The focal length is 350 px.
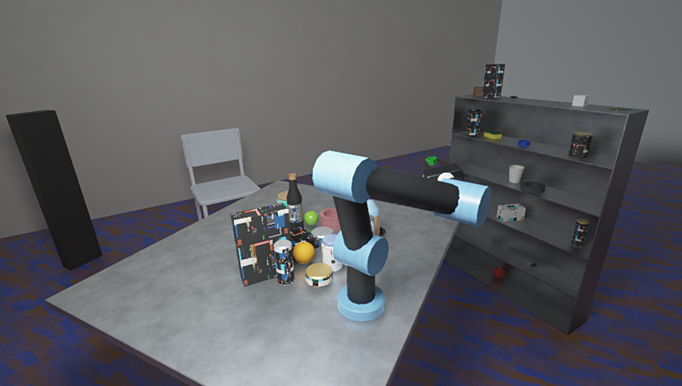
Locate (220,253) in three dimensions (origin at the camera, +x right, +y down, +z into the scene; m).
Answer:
(-0.432, 0.218, 1.250)

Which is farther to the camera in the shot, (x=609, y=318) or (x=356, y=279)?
(x=609, y=318)

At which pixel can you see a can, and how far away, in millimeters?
[284, 261], 1032 millimeters

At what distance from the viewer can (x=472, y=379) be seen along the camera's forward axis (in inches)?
60.94

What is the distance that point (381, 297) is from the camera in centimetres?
94.9

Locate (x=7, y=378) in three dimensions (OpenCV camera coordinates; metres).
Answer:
(-1.556, 0.865, 1.623)

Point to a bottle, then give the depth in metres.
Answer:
(294, 203), 1.346 metres

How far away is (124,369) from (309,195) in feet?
3.94

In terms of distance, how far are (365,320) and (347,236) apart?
242 millimetres

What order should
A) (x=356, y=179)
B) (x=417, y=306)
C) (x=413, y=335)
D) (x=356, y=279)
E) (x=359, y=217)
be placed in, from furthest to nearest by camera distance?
(x=413, y=335) > (x=417, y=306) > (x=356, y=279) > (x=359, y=217) > (x=356, y=179)

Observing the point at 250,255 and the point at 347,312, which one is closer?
the point at 347,312

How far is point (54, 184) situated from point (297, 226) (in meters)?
1.93

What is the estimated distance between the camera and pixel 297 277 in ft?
3.63

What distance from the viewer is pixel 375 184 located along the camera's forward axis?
762 mm

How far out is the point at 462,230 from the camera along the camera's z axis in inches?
93.18

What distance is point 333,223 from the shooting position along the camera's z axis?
138.9 centimetres

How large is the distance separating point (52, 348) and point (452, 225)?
2.08 m

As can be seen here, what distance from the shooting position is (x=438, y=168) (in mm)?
1016

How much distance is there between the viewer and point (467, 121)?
2.14 m
